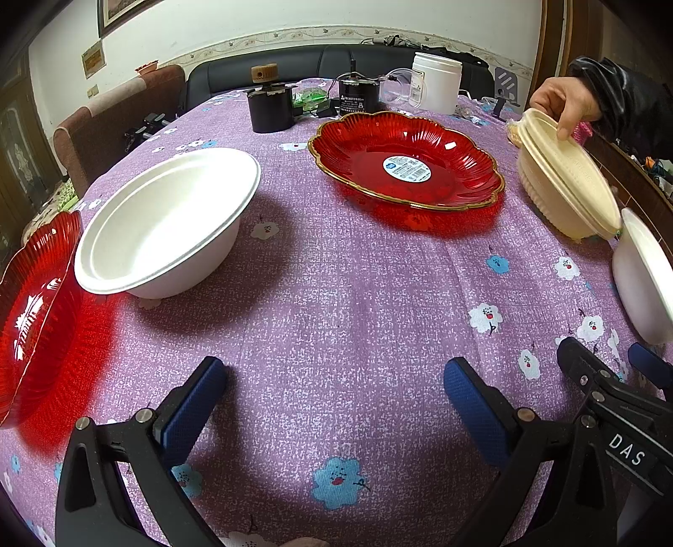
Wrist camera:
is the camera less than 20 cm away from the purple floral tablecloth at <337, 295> yes
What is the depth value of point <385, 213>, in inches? Around 7.0 in.
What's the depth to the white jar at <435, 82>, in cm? Around 29.5 cm.
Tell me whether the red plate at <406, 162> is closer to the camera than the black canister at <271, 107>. yes
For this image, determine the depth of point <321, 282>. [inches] Roughly 5.6 in.
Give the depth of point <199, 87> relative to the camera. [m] I'd say 1.024 m.
